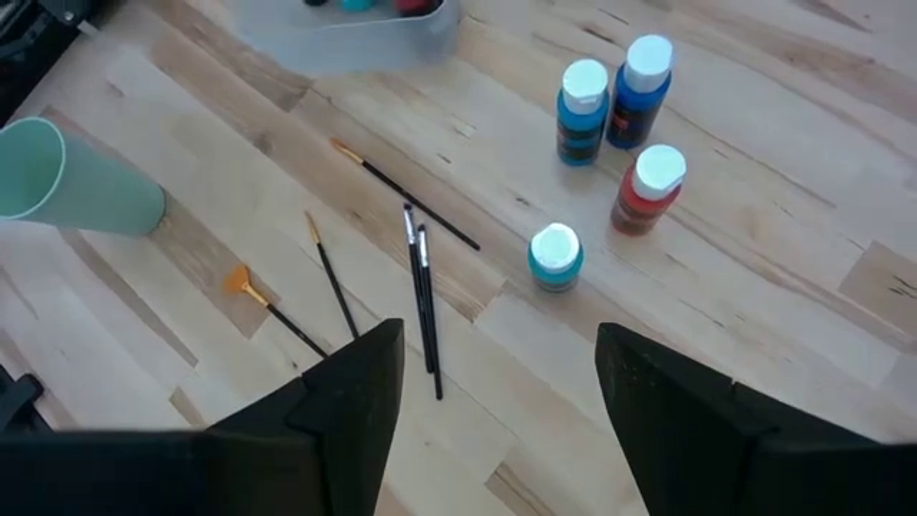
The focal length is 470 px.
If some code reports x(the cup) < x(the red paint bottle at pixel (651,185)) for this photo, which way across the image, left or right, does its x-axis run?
right
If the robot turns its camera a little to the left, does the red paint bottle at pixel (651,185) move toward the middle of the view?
no
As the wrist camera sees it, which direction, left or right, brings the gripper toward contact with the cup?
left
